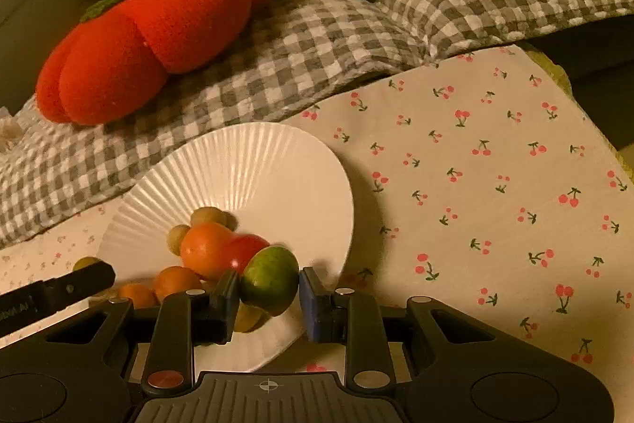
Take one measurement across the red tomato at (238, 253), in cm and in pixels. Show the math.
Actual span ≈ 2.8 cm
Endpoints: (225, 269), (256, 235)
Span in the image = √((256 − 225)² + (269 − 235)²) = 46 px
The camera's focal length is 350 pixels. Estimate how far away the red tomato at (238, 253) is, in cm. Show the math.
Distance from the camera = focal length × actual span ÷ span in the image = 350 × 2.8 ÷ 46 = 21.3 cm
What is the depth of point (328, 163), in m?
0.23
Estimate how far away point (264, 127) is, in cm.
27.6
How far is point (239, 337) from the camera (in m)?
0.19
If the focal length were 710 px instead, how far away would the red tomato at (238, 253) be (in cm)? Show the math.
Distance from the camera = focal length × actual span ÷ span in the image = 710 × 2.8 ÷ 46 = 43.2 cm
